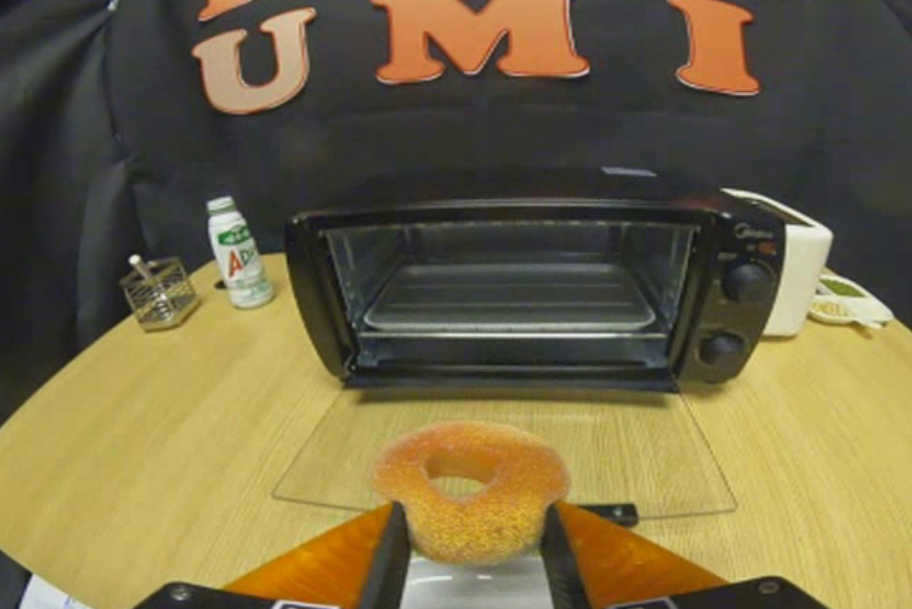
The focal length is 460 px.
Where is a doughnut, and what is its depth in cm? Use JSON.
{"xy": [480, 528], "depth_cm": 13.5}
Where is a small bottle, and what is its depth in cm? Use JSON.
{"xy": [233, 244], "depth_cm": 55.0}
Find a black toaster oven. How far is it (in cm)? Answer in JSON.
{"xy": [485, 277], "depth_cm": 47.2}
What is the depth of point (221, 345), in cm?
52.4
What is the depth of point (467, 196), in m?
0.310
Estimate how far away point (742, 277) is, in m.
0.278
